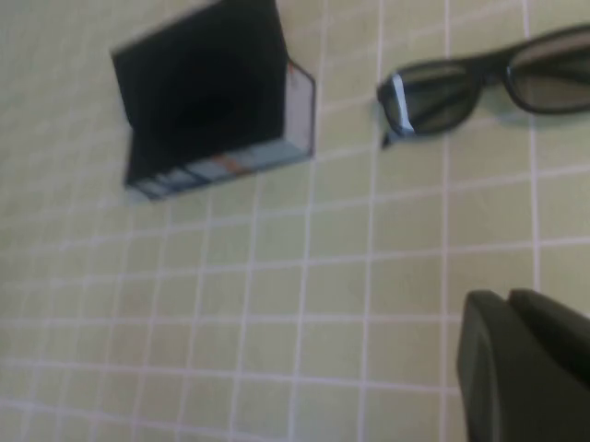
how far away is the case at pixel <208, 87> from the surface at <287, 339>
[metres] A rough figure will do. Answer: around 0.21 m
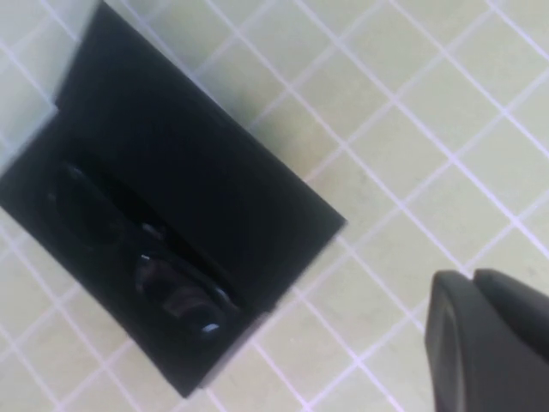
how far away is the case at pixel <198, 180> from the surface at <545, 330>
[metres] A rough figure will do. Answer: around 0.21 m
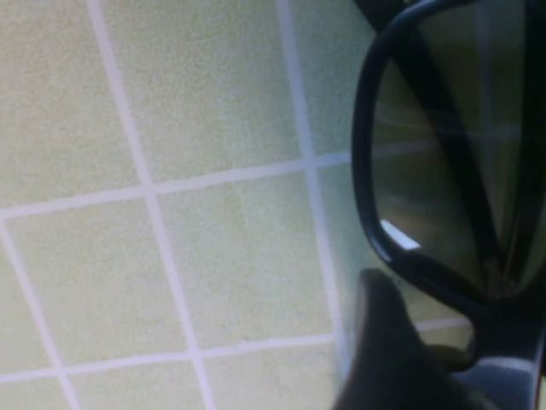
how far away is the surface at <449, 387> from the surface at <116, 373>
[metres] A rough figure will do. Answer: around 0.11 m
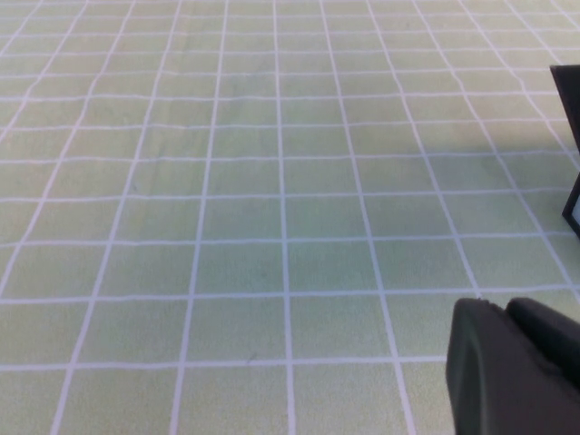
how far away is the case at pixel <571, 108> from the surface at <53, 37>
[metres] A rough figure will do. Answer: around 0.43 m
